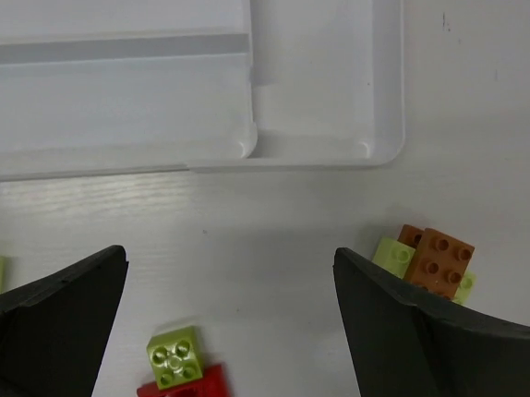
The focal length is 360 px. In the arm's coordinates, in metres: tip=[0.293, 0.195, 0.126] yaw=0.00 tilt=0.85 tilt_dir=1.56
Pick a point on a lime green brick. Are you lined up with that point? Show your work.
Lime green brick: at (174, 350)
Where the gripper would land if lowered straight down: (233, 232)
Offset right in the picture ≈ -0.040 m
Offset up in the picture ≈ -0.079 m
Picture right, in the arm's axes = (cos(yaw), sin(yaw)) = (cos(0.00), sin(0.00)) = (1.000, 0.000)
Picture up, in the arm's axes = (-sin(yaw), cos(yaw)) = (0.000, 1.000)
Move = offset right × picture right + offset up × picture up = -0.040 × (1.000, 0.000) + (-0.079) × (0.000, 1.000) = (-0.040, -0.079) m
Goal = tip + move = (0.293, 0.195) + (-0.040, -0.079) = (0.253, 0.116) m
Length of the move = √((-0.040)² + (-0.079)²) = 0.089 m
Lined up (within 0.02 m)? 0.089 ≥ 0.02, so no
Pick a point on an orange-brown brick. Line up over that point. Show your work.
Orange-brown brick: at (440, 261)
Where the gripper would land if lowered straight down: (233, 232)
Offset right in the picture ≈ 0.134 m
Offset up in the picture ≈ -0.017 m
Picture right, in the arm's axes = (cos(yaw), sin(yaw)) = (cos(0.00), sin(0.00)) = (1.000, 0.000)
Picture up, in the arm's axes = (-sin(yaw), cos(yaw)) = (0.000, 1.000)
Move = offset right × picture right + offset up × picture up = 0.134 × (1.000, 0.000) + (-0.017) × (0.000, 1.000) = (0.134, -0.017) m
Goal = tip + move = (0.293, 0.195) + (0.134, -0.017) = (0.427, 0.178) m
Length of the move = √(0.134² + (-0.017)²) = 0.135 m
Already lined up (within 0.02 m)? 0.135 ≥ 0.02, so no
